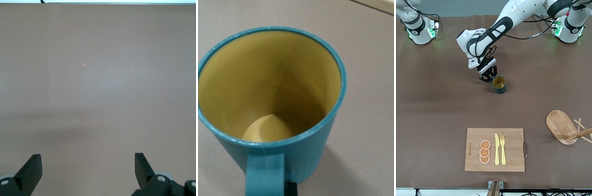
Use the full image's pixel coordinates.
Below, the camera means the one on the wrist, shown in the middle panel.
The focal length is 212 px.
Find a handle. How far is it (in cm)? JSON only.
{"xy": [266, 183], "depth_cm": 9.6}
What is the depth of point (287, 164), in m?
0.115
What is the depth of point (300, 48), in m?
0.128
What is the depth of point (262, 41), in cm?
12.6
